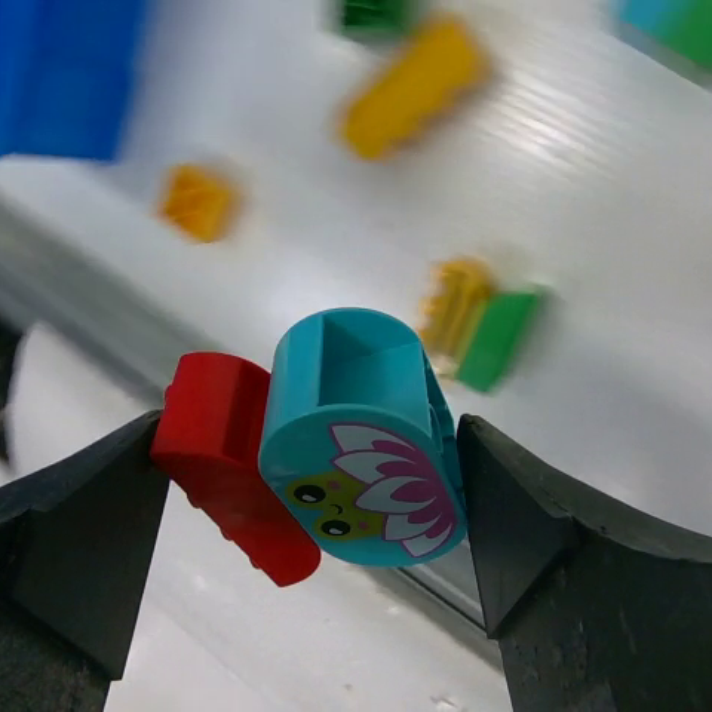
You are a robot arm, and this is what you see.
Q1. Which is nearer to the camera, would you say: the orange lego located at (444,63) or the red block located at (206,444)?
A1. The red block, by the look of it.

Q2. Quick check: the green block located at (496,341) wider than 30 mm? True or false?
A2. False.

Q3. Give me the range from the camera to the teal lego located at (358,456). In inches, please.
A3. 4.7 in or so.

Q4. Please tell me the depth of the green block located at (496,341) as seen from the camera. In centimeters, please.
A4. I'd estimate 24.1 cm.

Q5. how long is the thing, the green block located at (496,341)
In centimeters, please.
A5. Best guess, 4.4 cm.

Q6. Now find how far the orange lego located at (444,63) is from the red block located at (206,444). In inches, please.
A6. About 7.1 in.

